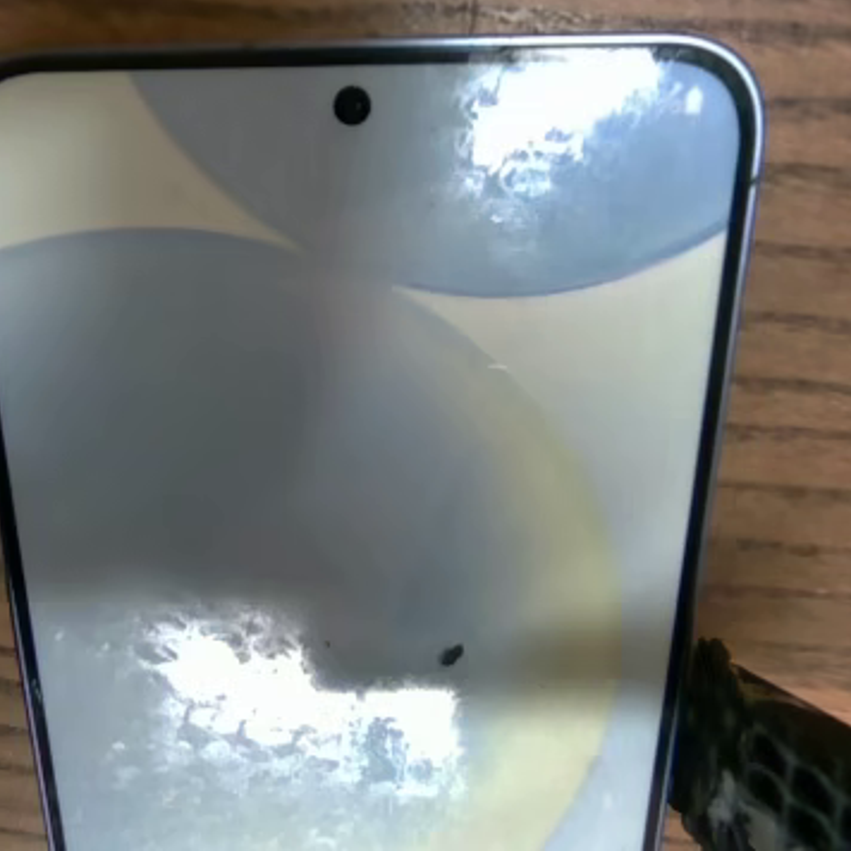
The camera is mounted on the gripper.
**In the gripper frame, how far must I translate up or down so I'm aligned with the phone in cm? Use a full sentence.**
To bring the jaws onto the phone vertically in the wrist view, the gripper should travel 3.8 cm up.

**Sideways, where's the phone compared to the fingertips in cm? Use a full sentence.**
The TCP must translate sideways to align with the phone, by 0.4 cm right.

